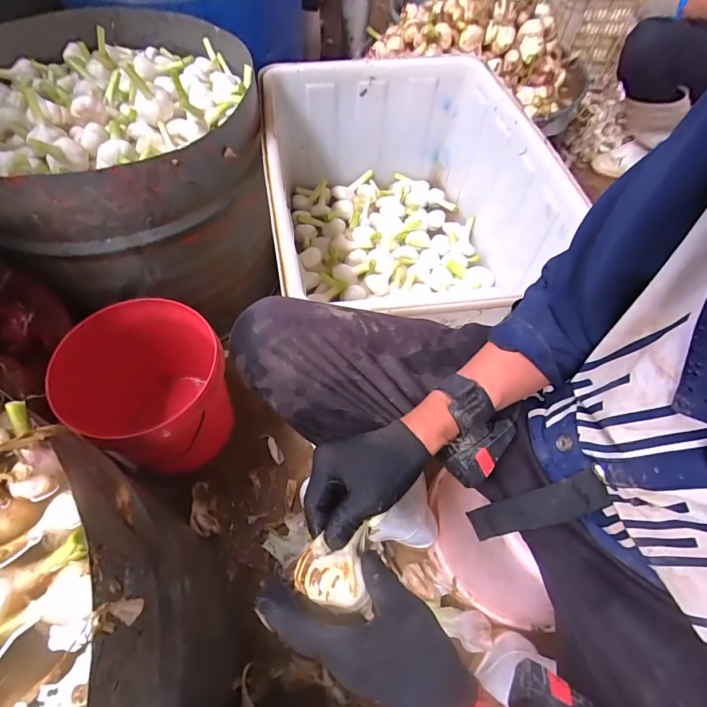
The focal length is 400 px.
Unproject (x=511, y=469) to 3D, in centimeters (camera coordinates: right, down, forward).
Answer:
(15.5, 11.5, 40.1)

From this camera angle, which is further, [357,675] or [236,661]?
[236,661]

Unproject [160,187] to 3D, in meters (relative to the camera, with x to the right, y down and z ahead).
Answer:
(-0.291, -0.248, 0.602)

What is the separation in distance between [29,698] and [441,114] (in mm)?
1188

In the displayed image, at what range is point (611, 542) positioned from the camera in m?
0.335

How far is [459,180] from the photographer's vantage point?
3.474ft

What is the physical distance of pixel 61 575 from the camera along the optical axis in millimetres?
278

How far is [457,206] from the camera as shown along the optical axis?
1080mm

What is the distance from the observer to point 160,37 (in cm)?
85.5

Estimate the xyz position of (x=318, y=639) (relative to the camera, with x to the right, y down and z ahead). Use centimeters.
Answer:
(-2.4, 19.0, 26.0)

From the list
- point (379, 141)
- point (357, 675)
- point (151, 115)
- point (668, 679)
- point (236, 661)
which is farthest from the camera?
point (379, 141)

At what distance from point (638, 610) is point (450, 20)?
1.241 m

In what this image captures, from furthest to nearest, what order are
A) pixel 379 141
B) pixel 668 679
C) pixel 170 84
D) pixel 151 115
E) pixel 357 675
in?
pixel 379 141 > pixel 170 84 > pixel 151 115 > pixel 668 679 > pixel 357 675

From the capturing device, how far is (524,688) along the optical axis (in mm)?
274

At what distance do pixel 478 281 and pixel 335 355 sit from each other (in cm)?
59.2

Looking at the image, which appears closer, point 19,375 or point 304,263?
point 19,375

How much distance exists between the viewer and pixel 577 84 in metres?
1.149

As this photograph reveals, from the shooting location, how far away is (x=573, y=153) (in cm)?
133.2

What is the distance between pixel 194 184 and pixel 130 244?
0.142m

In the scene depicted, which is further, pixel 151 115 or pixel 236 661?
pixel 151 115

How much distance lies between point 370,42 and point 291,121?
1.603 feet

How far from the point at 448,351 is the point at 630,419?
0.679ft

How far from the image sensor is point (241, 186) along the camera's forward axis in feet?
2.414
